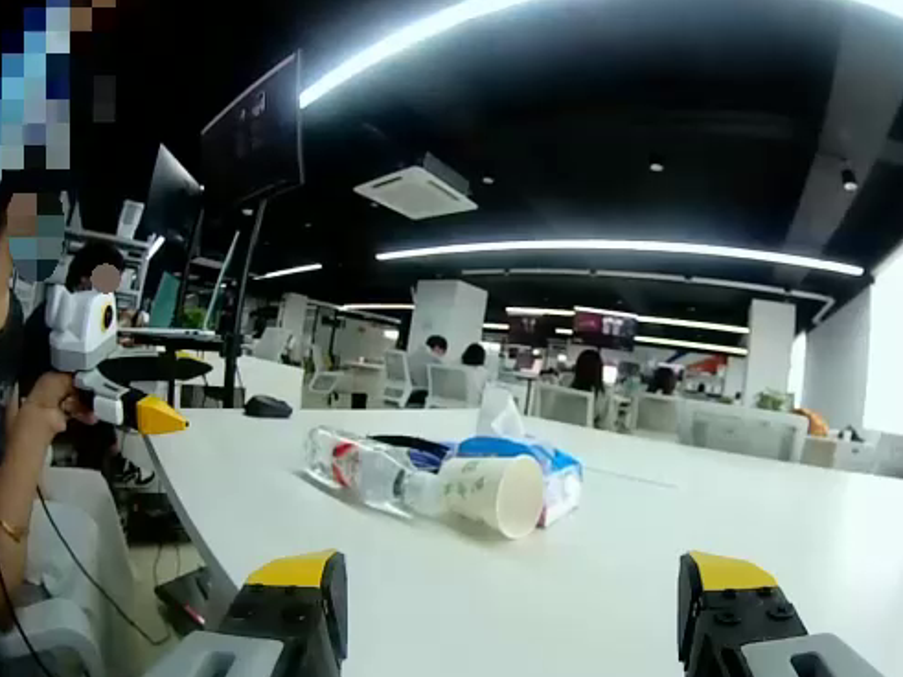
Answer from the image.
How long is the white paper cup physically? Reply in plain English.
around 3.6 inches
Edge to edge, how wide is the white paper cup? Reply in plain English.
I'd estimate 2.4 inches.
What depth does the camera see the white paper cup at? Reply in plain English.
Estimated at 12.8 inches.
